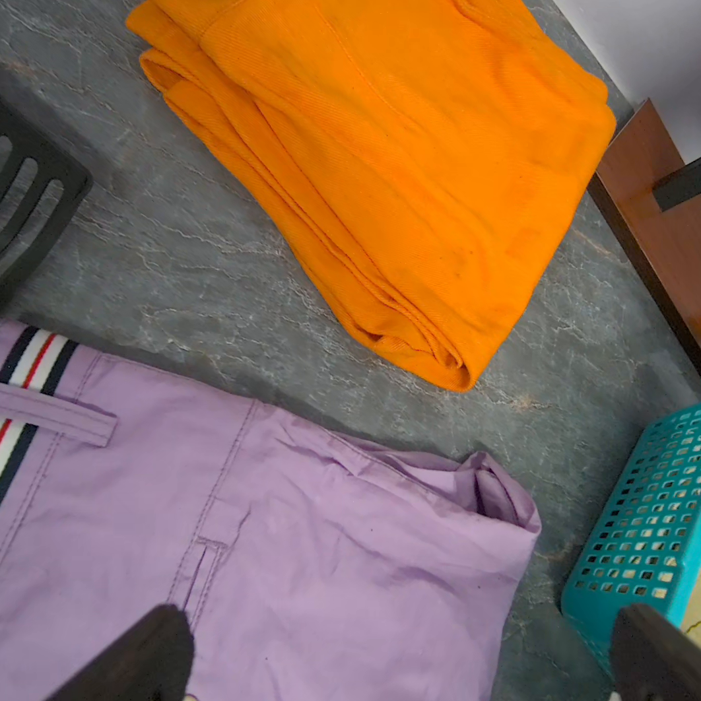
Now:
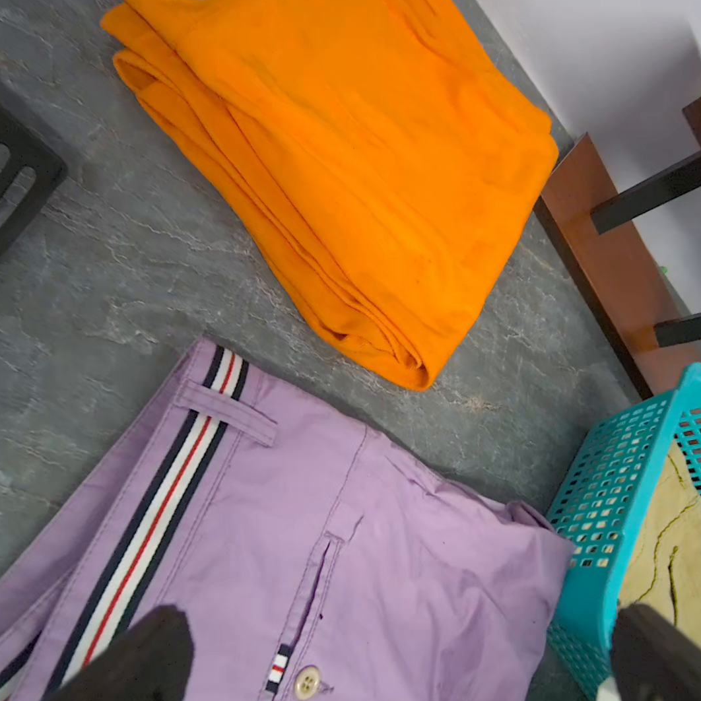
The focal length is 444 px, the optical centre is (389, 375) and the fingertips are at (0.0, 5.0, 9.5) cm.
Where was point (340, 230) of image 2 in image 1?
[375, 223]
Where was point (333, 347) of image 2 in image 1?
[369, 348]
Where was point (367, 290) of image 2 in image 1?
[403, 286]
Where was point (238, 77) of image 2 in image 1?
[264, 69]
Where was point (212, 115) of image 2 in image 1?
[239, 110]
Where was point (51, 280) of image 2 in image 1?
[85, 291]
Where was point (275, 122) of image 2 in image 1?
[304, 113]
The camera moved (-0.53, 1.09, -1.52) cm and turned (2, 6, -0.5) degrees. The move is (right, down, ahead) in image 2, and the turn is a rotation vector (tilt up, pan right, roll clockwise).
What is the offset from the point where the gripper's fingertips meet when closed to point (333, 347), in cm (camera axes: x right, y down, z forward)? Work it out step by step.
Match in image 1: (369, 348)
Lens distortion: small
With the camera's turn undone = (369, 348) rotated by (-2, -6, 0.5) degrees = (322, 363)
Disparity in y = 363 - 347 = 16 px
Pixels from centre = 363 - 375 = -12 px
Depth = (focal length · move down - pixels from centre · move ahead) / disparity = (444 · 1.09 - (-12) · (-1.52)) / 16 = (483.96 - 18.24) / 16 = 465.72 / 16 = 29.1 cm
Right of the camera = (x - centre x) · depth / focal length = (333 - 389) · 29.1 / 444 = -3.7 cm
Down from the camera = (y - centre y) · depth / focal length = (347 - 375) · 29.1 / 444 = -1.8 cm
From the fingertips = (right, down, depth) - fingertips = (-3.7, -1.8, 29.1) - (0.0, 5.0, 9.5) = (-3.7, -6.8, 19.6) cm
Between the fingers? no
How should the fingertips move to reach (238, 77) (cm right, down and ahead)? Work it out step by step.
Match in image 1: (264, 69)
Lens distortion: small
With the camera's turn undone = (264, 69) rotated by (-2, -6, 0.5) degrees = (218, 80)
Disparity in x = 218 - 238 = -20 px
Pixels from centre = 218 - 389 = -171 px
Depth = (focal length · move right - pixels from centre · move ahead) / disparity = (444 · (-0.53) - (-171) · (-1.52)) / (-20) = (-235.32 - 259.92) / (-20) = -495.24 / (-20) = 24.8 cm
Right of the camera ≈ -8.5 cm
Down from the camera ≈ -15.6 cm
From the fingertips = (right, down, depth) - fingertips = (-8.5, -15.6, 24.8) - (0.0, 5.0, 9.5) = (-8.5, -20.6, 15.3) cm
Between the fingers? no
